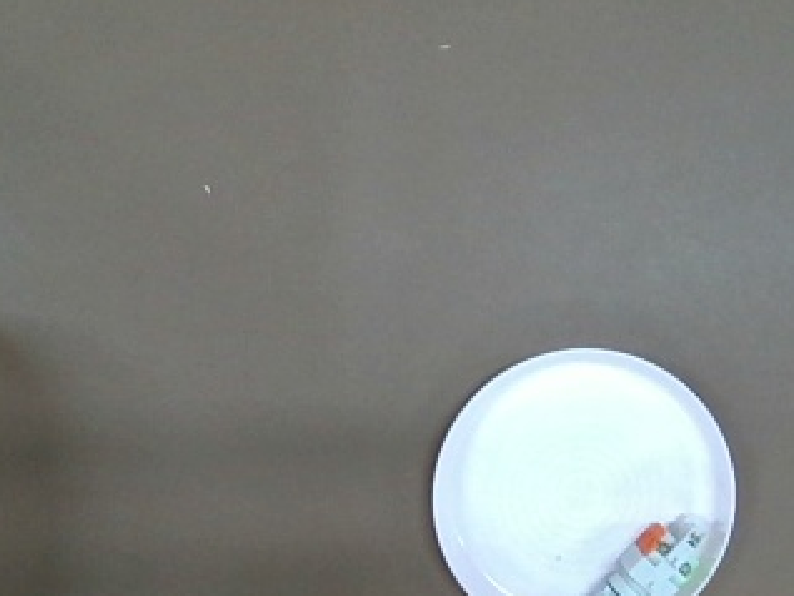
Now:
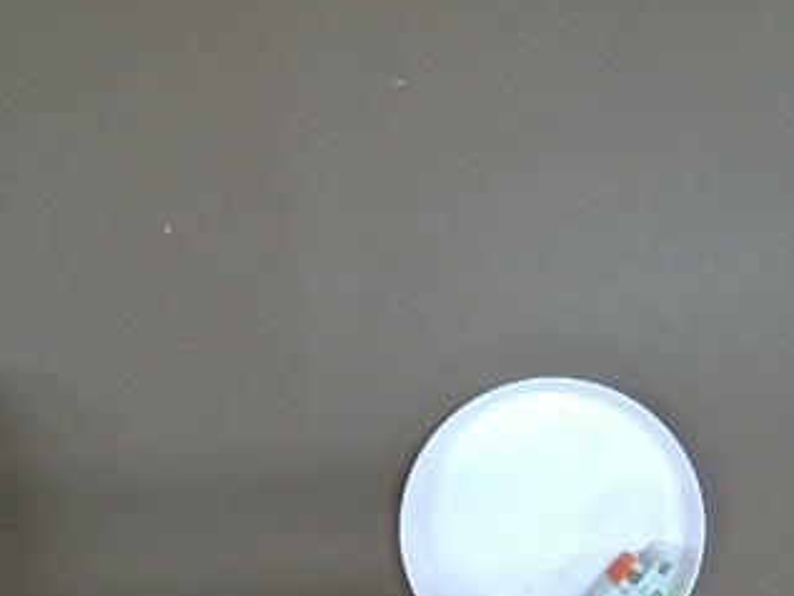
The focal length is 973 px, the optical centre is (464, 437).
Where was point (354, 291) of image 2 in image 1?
[393, 256]
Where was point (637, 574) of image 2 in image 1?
[667, 546]
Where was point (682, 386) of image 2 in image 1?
[718, 360]
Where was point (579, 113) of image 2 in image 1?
[625, 82]
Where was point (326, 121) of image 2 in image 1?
[370, 83]
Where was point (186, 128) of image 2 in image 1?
[228, 86]
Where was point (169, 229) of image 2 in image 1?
[208, 187]
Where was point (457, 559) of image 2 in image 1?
[488, 526]
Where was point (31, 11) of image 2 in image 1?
out of view
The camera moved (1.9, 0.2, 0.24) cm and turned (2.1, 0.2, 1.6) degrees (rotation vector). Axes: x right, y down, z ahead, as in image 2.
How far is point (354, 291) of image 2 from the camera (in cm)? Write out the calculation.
Match in image 1: (393, 256)
Lens distortion: small
Without the rotation = (393, 256) rotated by (-2.1, -0.2, -1.6) degrees = (386, 295)
Shift in x = 386 - 354 = 32 px
Pixels from centre = 386 - 464 = -78 px
Depth = (focal length * move right - pixels from centre * move ahead) / shift = (973 * 1.9 - (-78) * 0.24) / 32 = (1848.7 - (-18.72)) / 32 = 1867.42 / 32 = 58.4 cm
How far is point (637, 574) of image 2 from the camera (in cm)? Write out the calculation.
Match in image 1: (667, 546)
Lens distortion: small
Without the rotation = (667, 546) rotated by (-2.1, -0.2, -1.6) degrees = (668, 576)
Shift in x = 668 - 637 = 31 px
Pixels from centre = 668 - 464 = 204 px
Depth = (focal length * move right - pixels from centre * move ahead) / shift = (973 * 1.9 - 204 * 0.24) / 31 = (1848.7 - 48.96) / 31 = 1799.74 / 31 = 58.1 cm
